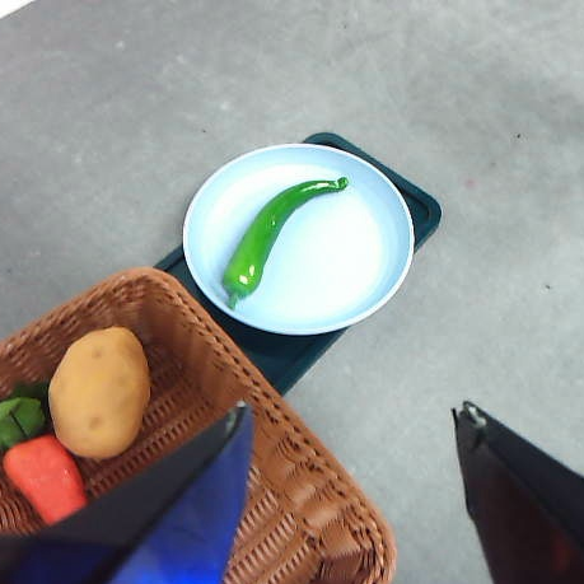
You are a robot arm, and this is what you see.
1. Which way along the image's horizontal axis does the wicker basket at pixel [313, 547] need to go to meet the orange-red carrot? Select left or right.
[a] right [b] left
[b]
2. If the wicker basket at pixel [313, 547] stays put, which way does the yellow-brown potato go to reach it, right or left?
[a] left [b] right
[b]
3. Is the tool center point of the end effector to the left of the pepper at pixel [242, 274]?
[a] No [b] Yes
[a]
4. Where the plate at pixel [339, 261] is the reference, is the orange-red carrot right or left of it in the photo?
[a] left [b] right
[a]
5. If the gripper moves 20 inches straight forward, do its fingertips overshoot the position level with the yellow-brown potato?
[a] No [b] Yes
[b]
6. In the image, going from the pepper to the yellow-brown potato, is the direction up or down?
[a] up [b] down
[b]
